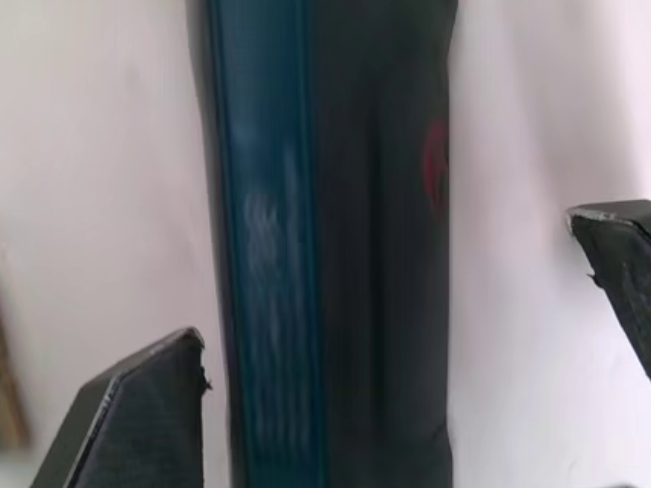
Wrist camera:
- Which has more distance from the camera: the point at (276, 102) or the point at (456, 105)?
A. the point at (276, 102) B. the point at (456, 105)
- B.
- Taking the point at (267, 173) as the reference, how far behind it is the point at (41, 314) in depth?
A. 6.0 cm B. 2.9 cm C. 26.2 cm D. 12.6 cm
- A.
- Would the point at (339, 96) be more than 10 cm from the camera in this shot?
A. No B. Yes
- A.
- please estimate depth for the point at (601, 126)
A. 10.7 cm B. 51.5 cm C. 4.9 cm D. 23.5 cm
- A.
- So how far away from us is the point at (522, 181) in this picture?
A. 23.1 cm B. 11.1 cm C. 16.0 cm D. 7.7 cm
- B.
